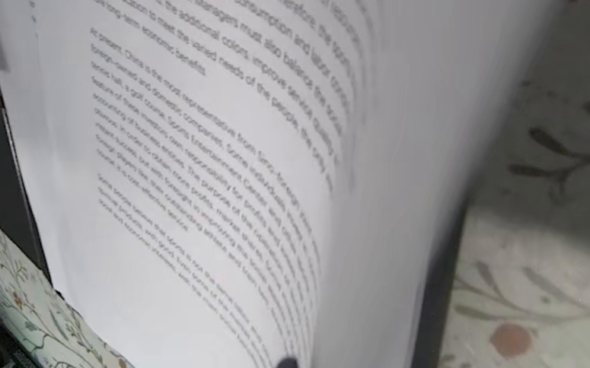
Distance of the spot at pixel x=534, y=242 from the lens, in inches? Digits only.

4.1

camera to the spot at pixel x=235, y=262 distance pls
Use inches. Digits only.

7.1

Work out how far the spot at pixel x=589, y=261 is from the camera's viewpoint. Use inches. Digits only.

3.9

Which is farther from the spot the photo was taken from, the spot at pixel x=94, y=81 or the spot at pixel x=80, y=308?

spot at pixel x=80, y=308

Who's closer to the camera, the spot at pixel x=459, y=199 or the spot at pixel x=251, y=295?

spot at pixel x=459, y=199

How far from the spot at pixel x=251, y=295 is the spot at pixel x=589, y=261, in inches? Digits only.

4.4

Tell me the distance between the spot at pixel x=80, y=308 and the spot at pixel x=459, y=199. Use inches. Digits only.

10.5

